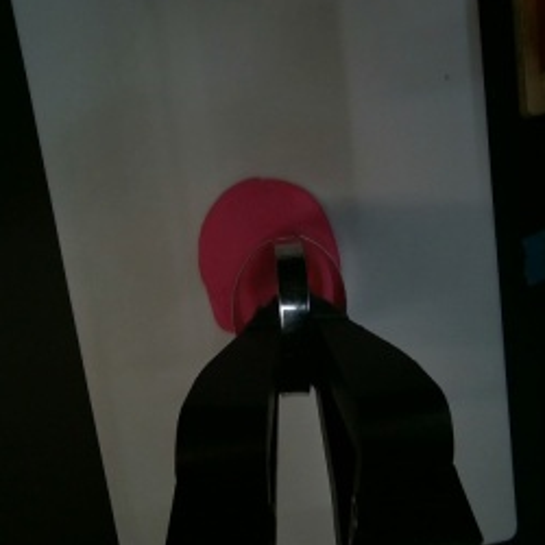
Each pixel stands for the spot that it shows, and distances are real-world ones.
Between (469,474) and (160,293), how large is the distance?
230 millimetres

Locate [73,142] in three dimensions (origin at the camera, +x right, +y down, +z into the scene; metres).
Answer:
(-0.120, -0.059, 0.204)

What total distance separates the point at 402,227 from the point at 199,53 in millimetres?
148

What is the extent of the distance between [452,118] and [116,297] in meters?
0.227

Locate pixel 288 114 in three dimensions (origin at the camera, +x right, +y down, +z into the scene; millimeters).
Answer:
(10, -72, 208)

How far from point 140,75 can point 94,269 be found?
0.305ft

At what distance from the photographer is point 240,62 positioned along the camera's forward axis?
0.668 ft

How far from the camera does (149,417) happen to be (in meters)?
0.224

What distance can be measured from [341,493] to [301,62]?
0.585 ft

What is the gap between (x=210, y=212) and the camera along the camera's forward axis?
21.1cm

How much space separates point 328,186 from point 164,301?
11.7cm

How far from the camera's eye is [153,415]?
224mm

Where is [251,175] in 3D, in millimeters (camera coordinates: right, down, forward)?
(-13, -45, 211)

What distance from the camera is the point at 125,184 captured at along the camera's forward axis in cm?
20.8

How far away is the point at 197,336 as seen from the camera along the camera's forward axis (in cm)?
22.0

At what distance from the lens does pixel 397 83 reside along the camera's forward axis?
20.8cm

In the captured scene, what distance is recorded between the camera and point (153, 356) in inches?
8.66

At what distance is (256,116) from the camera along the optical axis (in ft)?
0.680
